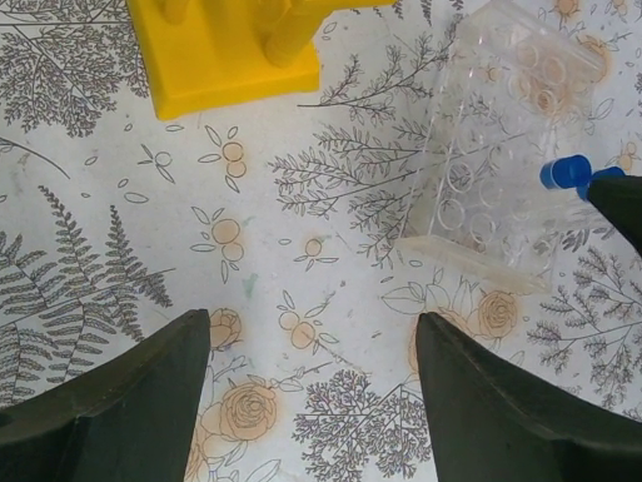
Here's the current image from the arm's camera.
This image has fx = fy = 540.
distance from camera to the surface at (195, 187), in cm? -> 24.2 centimetres
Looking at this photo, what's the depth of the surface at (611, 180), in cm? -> 20.0 centimetres
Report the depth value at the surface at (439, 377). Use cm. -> 12.3 centimetres
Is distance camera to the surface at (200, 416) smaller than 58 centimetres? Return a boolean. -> true
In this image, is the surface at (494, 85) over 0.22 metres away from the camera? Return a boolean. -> true
